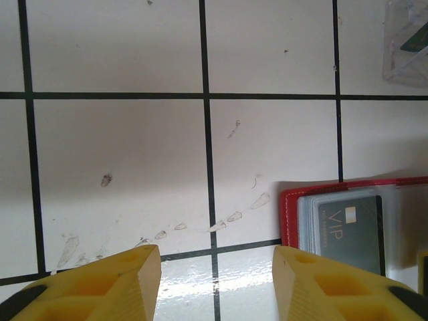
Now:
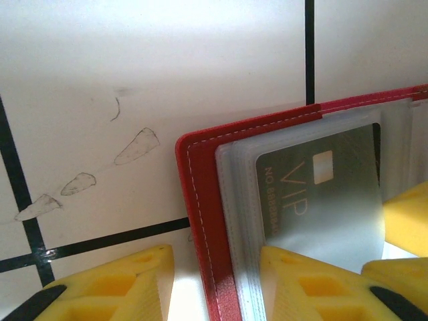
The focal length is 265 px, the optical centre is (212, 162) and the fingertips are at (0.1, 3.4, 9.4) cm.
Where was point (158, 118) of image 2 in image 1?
[271, 188]
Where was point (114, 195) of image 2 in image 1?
[248, 223]
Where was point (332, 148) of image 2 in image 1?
[355, 205]
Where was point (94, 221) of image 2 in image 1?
[239, 235]
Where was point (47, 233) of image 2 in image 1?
[218, 239]
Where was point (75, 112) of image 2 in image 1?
[238, 184]
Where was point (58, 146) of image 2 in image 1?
[229, 198]
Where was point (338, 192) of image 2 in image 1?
[358, 229]
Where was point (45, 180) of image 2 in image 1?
[222, 213]
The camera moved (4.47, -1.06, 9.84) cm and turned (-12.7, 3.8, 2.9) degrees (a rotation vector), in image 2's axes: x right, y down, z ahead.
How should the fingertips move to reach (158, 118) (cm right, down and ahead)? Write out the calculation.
In image 1: (271, 188)
Lens distortion: small
Without the rotation = (271, 188) rotated by (12.7, -3.8, -2.9) degrees = (253, 126)
Shift in x = 253 - 158 = 95 px
Pixels from centre = 253 - 212 = 41 px
Depth = (focal length * move right - pixels from centre * move ahead) / shift = (265 * 4.47 - 41 * 9.84) / 95 = (1184.55 - 403.44) / 95 = 781.11 / 95 = 8.2 cm
Right of the camera = (x - centre x) * depth / focal length = (158 - 212) * 8.2 / 265 = -1.7 cm
Down from the camera = (y - centre y) * depth / focal length = (118 - 162) * 8.2 / 265 = -1.4 cm
Offset = (right, down, depth) - fingertips = (-1.7, -1.4, 8.2) - (0.1, 3.4, 9.4) = (-1.8, -4.8, -1.2) cm
Between the fingers? no
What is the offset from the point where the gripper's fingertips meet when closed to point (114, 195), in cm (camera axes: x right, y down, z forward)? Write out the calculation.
In image 1: (248, 223)
Lens distortion: small
Without the rotation = (248, 223) rotated by (12.7, -3.8, -2.9) degrees = (231, 162)
Shift in x = 231 - 114 = 117 px
Pixels from centre = 231 - 212 = 19 px
Depth = (focal length * move right - pixels from centre * move ahead) / shift = (265 * 4.47 - 19 * 9.84) / 117 = (1184.55 - 186.96) / 117 = 997.59 / 117 = 8.5 cm
Right of the camera = (x - centre x) * depth / focal length = (114 - 212) * 8.5 / 265 = -3.1 cm
Down from the camera = (y - centre y) * depth / focal length = (195 - 162) * 8.5 / 265 = 1.1 cm
Offset = (right, down, depth) - fingertips = (-3.1, 1.1, 8.5) - (0.1, 3.4, 9.4) = (-3.2, -2.3, -0.9) cm
Between the fingers? no
